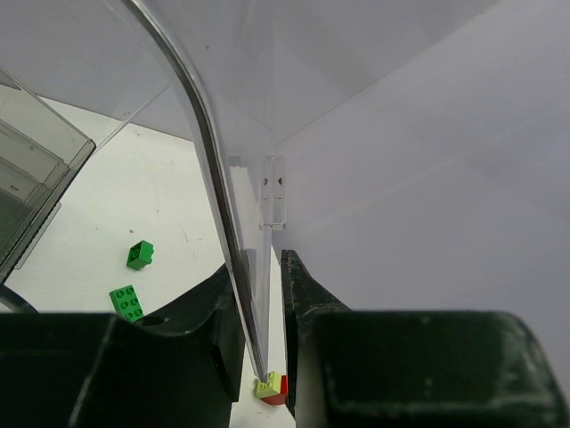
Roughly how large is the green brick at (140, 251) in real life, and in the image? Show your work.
True size ≈ 4.4 cm
Endpoints: (137, 270), (143, 241)
Size in the image = sqrt((143 - 137)^2 + (270 - 241)^2) = 30 px
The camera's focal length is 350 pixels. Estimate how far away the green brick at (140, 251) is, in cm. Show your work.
Distance from the camera = focal length * true size / size in the image = 350 * 4.4 / 30 = 51.3 cm
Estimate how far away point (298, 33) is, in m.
0.582
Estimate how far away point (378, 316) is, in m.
0.035
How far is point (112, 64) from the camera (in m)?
0.506
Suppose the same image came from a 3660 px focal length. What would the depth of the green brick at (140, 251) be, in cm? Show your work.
Distance from the camera = focal length * true size / size in the image = 3660 * 4.4 / 30 = 536.8 cm
